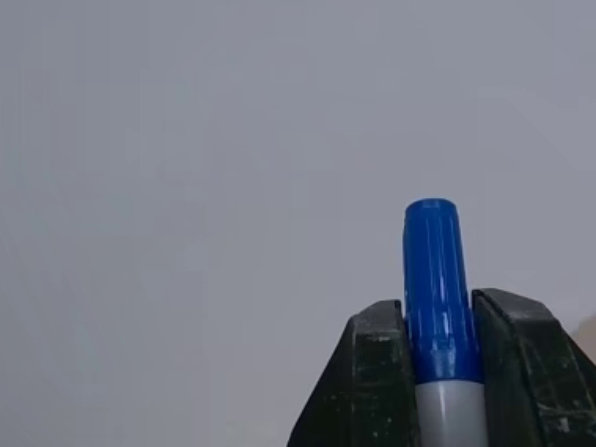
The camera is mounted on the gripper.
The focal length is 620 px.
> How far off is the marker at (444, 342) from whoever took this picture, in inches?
3.4 in
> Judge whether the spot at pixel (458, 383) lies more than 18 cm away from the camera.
No
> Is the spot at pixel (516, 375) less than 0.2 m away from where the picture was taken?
Yes
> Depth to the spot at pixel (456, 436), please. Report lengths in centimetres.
7.8 cm
